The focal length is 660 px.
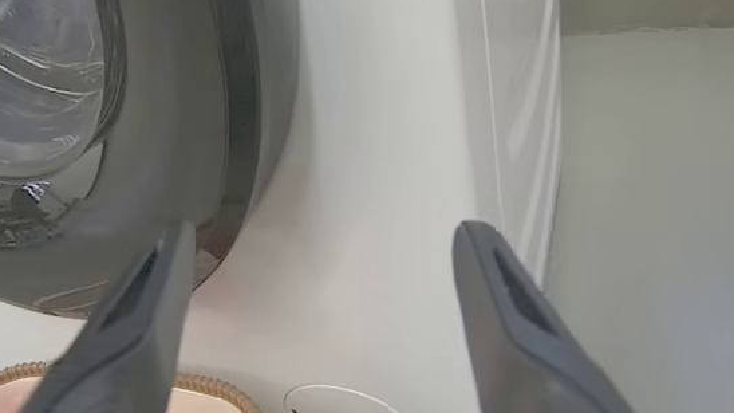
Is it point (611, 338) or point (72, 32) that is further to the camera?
point (611, 338)

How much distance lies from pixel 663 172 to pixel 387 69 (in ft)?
1.732

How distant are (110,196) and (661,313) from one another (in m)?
0.467

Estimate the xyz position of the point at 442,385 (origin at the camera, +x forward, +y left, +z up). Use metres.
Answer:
(0.409, -0.044, -0.105)

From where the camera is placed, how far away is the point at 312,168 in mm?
318

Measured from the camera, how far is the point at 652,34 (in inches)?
35.17

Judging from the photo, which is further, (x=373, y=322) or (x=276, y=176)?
(x=373, y=322)

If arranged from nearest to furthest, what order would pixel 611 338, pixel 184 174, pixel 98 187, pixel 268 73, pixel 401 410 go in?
pixel 268 73, pixel 184 174, pixel 98 187, pixel 401 410, pixel 611 338

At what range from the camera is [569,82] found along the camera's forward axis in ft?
2.761

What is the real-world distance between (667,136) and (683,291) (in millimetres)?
212

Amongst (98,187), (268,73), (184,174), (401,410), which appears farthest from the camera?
(401,410)

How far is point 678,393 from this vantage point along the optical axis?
53.6 centimetres

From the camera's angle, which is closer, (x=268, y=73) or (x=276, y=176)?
(x=268, y=73)

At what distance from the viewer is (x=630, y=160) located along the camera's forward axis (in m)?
0.725

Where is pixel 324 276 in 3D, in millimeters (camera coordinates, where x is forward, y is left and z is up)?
(371, 24, -39)

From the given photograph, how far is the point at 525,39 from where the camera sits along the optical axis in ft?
1.342

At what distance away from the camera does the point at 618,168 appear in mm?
719

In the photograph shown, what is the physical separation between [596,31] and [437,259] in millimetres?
688

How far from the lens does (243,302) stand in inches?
16.38

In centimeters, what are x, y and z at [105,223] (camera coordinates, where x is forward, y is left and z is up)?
(34.9, 14.3, -1.0)

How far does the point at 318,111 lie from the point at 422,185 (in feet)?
0.192

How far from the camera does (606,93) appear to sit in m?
0.817

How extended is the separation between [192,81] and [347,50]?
6.5 centimetres
